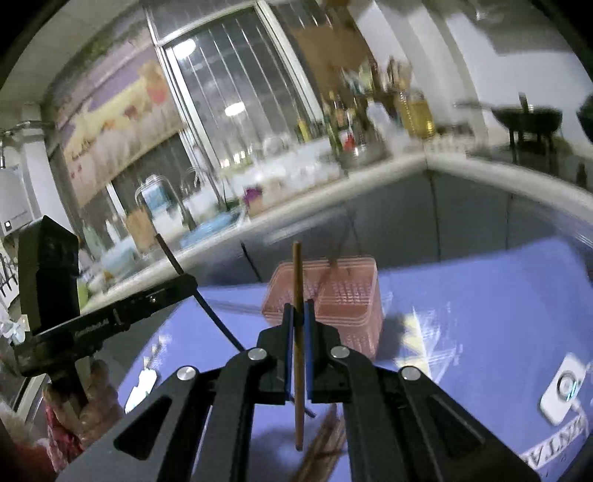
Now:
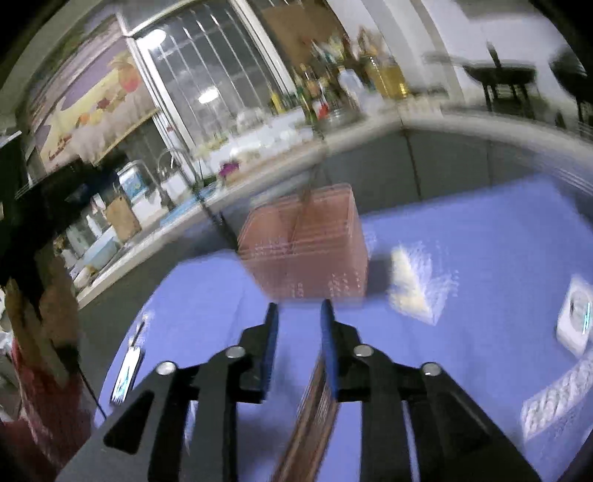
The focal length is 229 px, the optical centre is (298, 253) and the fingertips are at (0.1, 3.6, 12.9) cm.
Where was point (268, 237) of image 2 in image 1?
[293, 295]
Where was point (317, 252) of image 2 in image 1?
[339, 324]
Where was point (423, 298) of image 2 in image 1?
[427, 364]
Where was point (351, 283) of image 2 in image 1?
[365, 348]
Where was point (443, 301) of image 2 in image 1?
[444, 368]
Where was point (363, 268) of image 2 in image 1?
[377, 331]
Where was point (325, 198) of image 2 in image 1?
[349, 266]
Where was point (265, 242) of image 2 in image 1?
[289, 299]
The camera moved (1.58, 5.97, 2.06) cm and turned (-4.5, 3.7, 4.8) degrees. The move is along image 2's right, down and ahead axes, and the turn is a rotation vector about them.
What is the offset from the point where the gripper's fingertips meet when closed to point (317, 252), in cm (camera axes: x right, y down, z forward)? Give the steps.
Same point in image 1: (339, 324)
Lens distortion: small
Without the rotation = (339, 324) rotated by (4.5, -3.7, -4.8) degrees = (328, 301)
Shift in y = 301 - 252 = 49 px
Pixels from centre = 301 - 253 = 48 px
Depth = (focal length * move down - pixels from centre * move ahead) / shift = (229 * 5.97 - 48 * 2.06) / 49 = (1367.13 - 98.88) / 49 = 1268.25 / 49 = 25.9 cm
Right of the camera = (x - centre x) * depth / focal length = (317 - 298) * 25.9 / 229 = 2.1 cm
Down from the camera = (y - centre y) * depth / focal length = (252 - 253) * 25.9 / 229 = -0.1 cm
Offset = (right, down, depth) - fingertips = (2.1, -0.1, 25.9) - (0.1, 3.6, 12.9) = (2.0, -3.7, 13.0) cm
If I closed now, would that point be between the fingertips? no
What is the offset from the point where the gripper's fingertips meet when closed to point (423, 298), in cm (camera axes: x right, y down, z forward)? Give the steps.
Same point in image 1: (427, 364)
Lens distortion: too large to triangulate
Depth by eye: about 24.5 cm
Right of the camera: about 15.2 cm
Down from the camera: about 5.5 cm
Offset = (right, down, depth) - fingertips = (15.2, 5.5, 24.5) - (0.1, 3.6, 12.9) = (15.1, 1.9, 11.6) cm
If I closed now, would that point be between the fingertips? no
